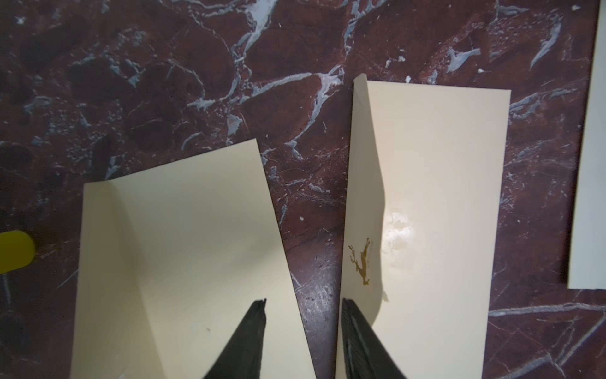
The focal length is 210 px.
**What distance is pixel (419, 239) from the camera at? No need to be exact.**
0.15 m

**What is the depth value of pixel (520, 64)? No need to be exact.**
0.15 m

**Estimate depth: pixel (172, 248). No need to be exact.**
0.15 m

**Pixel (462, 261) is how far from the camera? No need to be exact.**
0.15 m

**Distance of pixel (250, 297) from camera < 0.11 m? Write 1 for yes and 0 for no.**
0

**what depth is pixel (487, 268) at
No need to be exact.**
0.15 m

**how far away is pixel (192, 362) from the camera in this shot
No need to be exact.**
0.16 m

